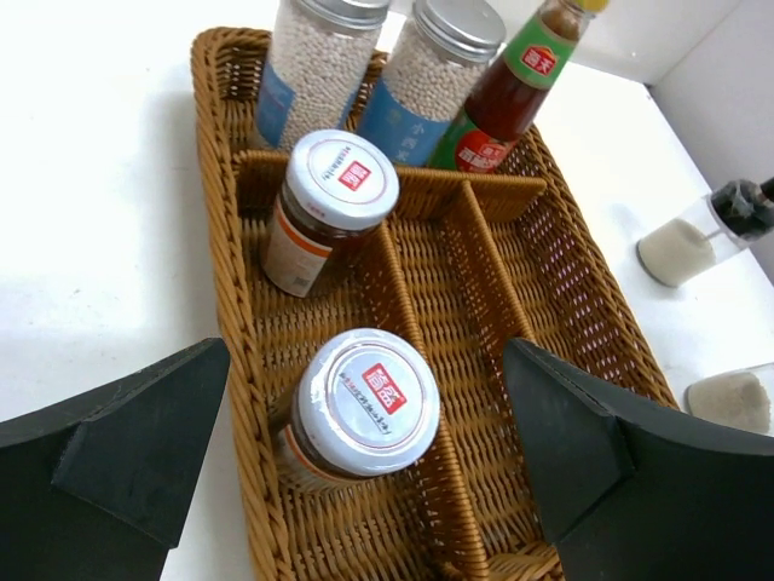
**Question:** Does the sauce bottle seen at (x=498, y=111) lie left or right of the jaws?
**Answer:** right

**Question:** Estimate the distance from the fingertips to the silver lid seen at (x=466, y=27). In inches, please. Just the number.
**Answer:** 8.4

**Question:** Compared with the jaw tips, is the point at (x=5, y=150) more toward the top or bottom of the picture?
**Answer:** Top.

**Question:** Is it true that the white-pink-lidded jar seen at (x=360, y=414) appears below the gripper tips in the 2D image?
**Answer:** Yes.

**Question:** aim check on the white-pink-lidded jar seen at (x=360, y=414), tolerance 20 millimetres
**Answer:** No.

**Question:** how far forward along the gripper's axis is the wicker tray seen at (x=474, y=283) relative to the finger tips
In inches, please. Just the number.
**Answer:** 5.9

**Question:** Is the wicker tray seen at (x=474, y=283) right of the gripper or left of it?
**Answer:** right

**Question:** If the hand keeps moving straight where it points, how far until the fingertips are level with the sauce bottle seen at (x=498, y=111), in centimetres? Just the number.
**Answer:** 22.8

